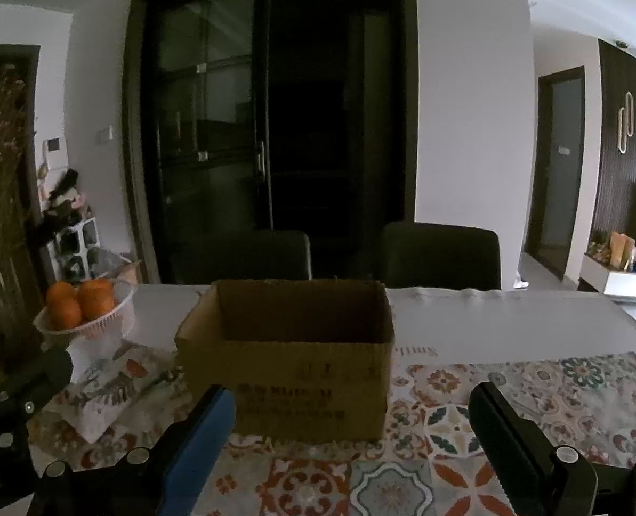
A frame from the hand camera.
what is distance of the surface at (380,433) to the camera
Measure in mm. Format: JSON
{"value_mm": 339}
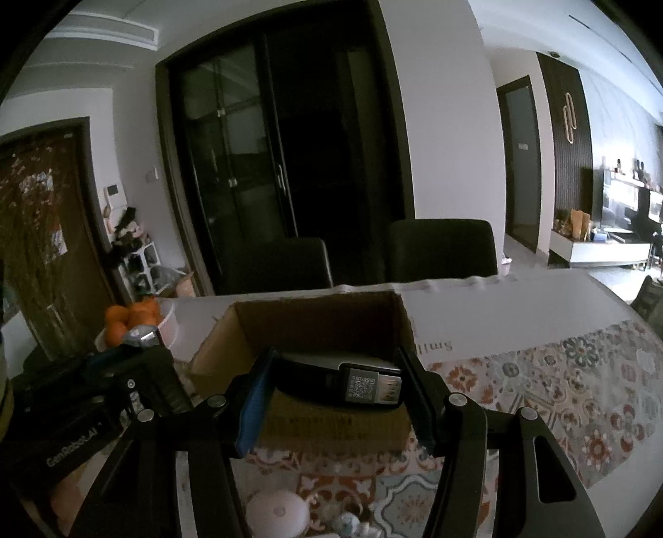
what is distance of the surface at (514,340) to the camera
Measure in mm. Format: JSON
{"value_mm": 380}
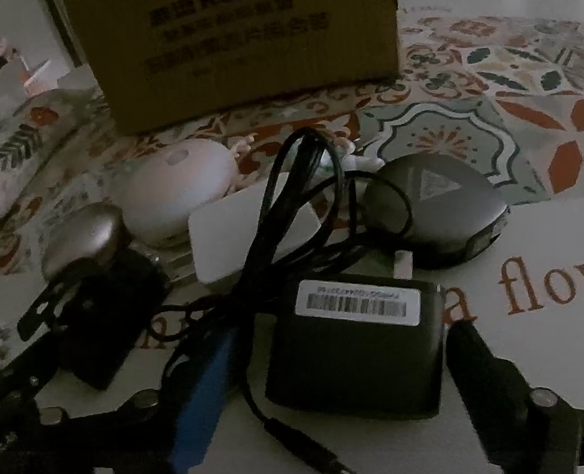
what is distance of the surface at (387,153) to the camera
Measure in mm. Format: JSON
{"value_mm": 187}
